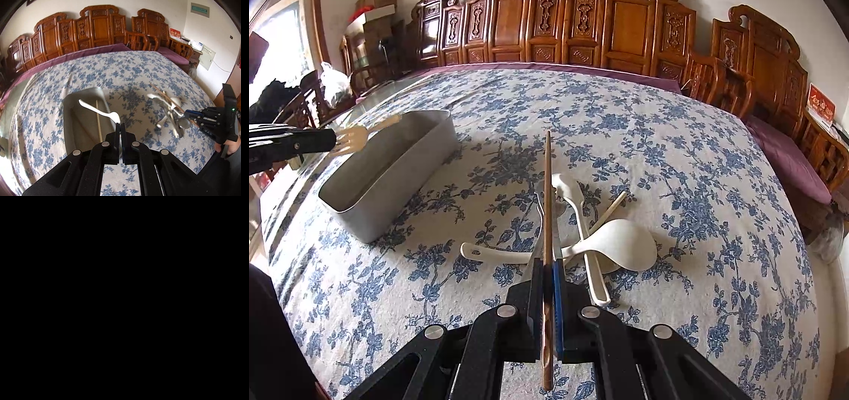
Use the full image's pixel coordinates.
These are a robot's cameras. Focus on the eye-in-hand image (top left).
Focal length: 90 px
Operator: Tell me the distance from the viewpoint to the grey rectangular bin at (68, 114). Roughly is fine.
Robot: The camera sees the grey rectangular bin at (68, 114) at a depth of 24 cm.
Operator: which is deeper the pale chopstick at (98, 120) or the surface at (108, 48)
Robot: Between the surface at (108, 48) and the pale chopstick at (98, 120), the one that lies farther from the camera is the surface at (108, 48).
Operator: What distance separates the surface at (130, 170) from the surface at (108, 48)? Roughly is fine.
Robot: Measured in 3D, the distance from the surface at (130, 170) to the surface at (108, 48) is 116 cm.
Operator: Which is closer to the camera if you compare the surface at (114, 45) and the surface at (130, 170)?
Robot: Between the surface at (114, 45) and the surface at (130, 170), the one closer to the camera is the surface at (130, 170).
